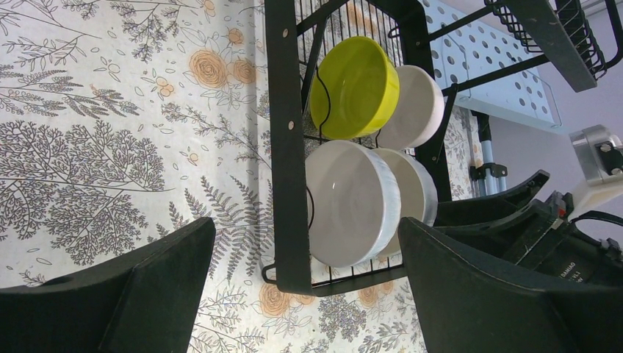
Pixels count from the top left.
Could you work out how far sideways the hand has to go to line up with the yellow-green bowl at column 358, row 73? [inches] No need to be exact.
Maybe 2in right.
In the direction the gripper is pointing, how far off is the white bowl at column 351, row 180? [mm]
113mm from the fingertips.
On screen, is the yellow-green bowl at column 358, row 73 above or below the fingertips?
The yellow-green bowl at column 358, row 73 appears above the fingertips in the picture.
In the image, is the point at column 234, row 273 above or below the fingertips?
The point at column 234, row 273 appears below the fingertips in the image.
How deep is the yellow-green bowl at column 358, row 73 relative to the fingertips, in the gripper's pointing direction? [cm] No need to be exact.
24cm forward.
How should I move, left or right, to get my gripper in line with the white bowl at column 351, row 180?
Easy: right.
